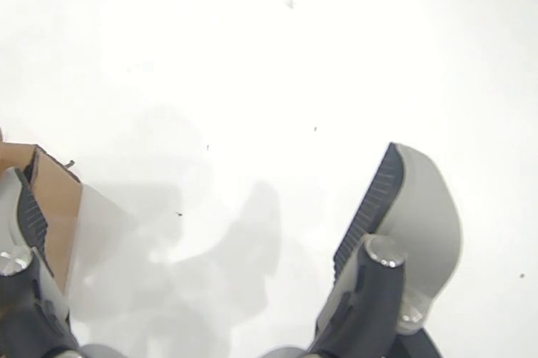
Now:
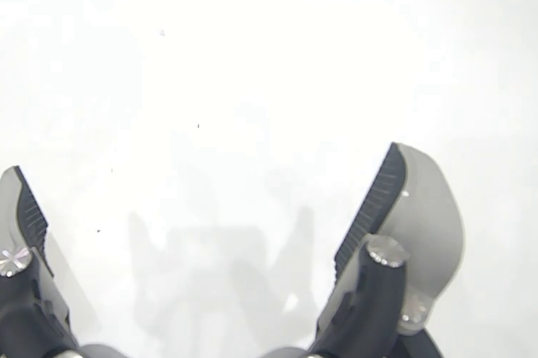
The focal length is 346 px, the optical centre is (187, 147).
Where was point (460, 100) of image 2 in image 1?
out of view
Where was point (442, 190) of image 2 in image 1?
on the gripper
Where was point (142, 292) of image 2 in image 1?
[221, 301]
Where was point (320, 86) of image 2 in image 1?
[446, 131]
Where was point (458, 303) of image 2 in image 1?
out of view
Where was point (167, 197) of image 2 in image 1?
[268, 199]
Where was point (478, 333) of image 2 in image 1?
out of view
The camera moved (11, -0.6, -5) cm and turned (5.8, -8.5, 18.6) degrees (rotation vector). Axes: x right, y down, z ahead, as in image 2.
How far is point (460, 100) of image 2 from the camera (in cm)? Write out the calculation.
Same point in image 1: out of view, so can't triangulate
Estimated depth: about 25.2 cm
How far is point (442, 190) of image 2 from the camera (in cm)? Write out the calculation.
Same point in image 1: it moves with the camera, so can't triangulate
Estimated depth: about 7.7 cm
